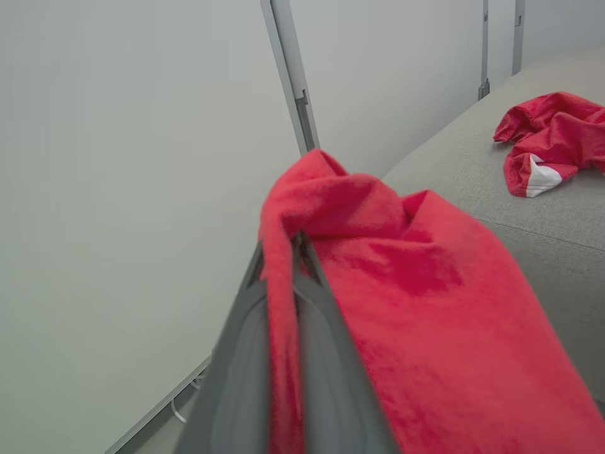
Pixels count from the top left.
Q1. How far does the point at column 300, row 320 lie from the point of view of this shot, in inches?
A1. About 2.9in

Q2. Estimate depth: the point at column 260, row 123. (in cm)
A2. About 63.6cm

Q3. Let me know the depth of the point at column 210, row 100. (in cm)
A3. About 54.9cm

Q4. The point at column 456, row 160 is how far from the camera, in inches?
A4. About 21.2in

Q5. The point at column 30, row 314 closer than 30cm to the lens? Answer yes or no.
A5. No

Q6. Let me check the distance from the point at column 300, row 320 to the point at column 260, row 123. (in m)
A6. About 0.617m

